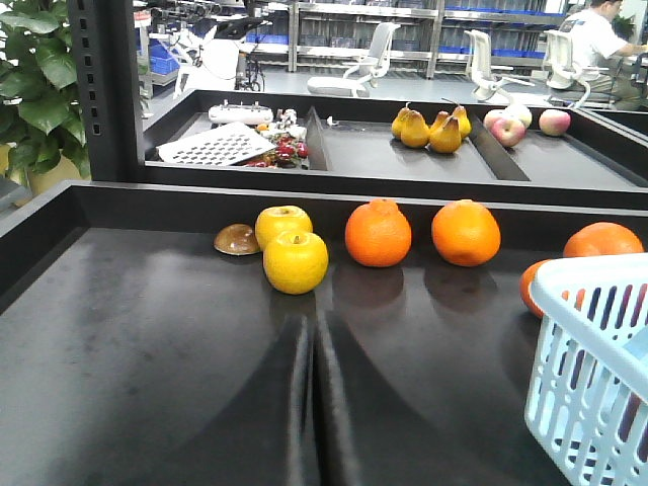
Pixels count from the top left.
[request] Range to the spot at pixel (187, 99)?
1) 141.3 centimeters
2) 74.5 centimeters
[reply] 1
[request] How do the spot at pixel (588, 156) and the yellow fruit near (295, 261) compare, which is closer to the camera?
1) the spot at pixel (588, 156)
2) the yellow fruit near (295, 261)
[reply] 2
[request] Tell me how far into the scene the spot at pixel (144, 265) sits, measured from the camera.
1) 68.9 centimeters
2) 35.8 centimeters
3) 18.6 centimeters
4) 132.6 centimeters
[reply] 1
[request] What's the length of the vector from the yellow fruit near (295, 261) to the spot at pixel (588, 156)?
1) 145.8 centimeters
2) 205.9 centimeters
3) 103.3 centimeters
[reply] 3
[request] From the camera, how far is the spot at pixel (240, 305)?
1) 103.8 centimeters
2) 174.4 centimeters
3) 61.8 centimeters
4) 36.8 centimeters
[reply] 3
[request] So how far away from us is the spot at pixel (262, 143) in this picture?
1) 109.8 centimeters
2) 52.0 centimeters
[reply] 1
